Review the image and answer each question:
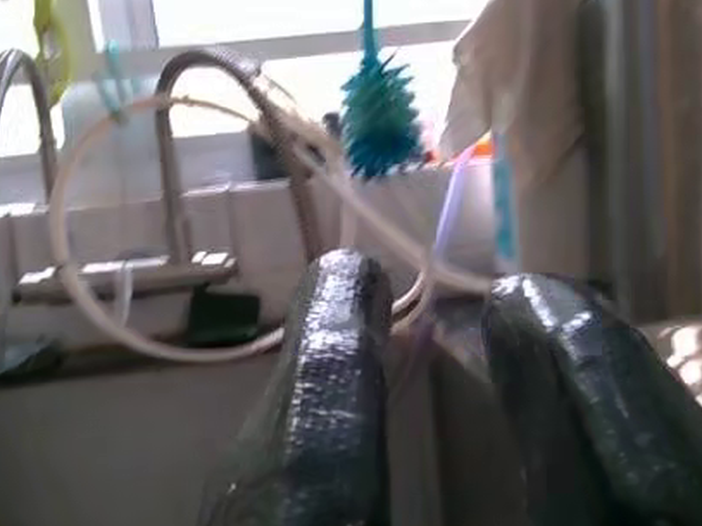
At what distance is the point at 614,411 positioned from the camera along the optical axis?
63mm

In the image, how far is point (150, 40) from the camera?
26.48 inches

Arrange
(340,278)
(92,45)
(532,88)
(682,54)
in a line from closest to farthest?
(340,278) < (682,54) < (532,88) < (92,45)

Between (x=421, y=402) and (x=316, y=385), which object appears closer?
(x=316, y=385)

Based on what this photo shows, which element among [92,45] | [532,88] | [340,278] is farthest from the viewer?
[92,45]

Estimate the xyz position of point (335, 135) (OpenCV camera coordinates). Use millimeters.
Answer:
(-13, -117, 642)

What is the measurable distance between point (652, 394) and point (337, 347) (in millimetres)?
31

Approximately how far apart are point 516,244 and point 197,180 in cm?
28.3

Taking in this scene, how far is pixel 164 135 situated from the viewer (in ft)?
1.836

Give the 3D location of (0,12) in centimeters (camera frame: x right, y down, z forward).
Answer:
(-31.5, -22.5, 63.6)

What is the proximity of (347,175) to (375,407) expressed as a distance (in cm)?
49.4

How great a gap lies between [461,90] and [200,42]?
0.257 m

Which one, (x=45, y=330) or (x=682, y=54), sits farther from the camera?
(x=45, y=330)

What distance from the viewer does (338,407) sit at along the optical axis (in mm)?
64

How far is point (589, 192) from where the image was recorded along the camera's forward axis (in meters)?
0.498

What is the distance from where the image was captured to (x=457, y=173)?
24.22 inches

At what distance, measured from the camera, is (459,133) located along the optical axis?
2.039ft

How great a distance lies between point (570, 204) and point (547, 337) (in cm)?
46.1

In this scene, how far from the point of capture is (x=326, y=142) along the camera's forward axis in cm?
53.1

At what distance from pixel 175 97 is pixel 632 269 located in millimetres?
358

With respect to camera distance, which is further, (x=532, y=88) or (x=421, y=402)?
(x=421, y=402)

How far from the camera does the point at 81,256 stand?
58.4cm

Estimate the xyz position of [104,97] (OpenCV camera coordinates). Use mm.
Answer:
(-200, -135, 574)
